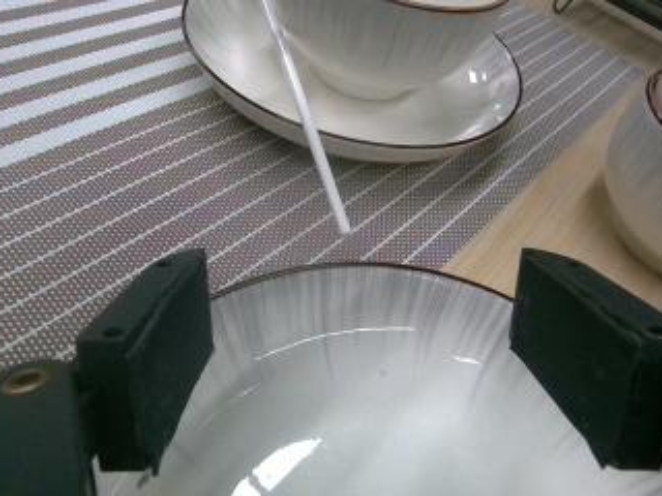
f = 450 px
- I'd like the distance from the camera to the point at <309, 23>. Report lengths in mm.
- 193 mm
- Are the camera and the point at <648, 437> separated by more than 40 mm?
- yes
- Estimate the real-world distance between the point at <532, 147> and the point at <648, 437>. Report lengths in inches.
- 8.8 in
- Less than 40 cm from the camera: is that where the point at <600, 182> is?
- yes
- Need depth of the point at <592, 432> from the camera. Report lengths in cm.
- 7.7 cm
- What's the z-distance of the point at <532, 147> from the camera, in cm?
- 26.4 cm
